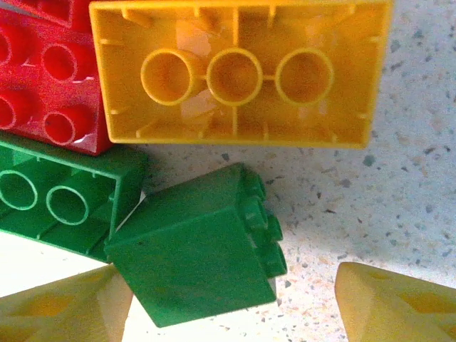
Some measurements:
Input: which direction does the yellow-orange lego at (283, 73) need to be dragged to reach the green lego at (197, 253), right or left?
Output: left
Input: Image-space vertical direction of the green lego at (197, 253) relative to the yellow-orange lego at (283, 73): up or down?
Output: down
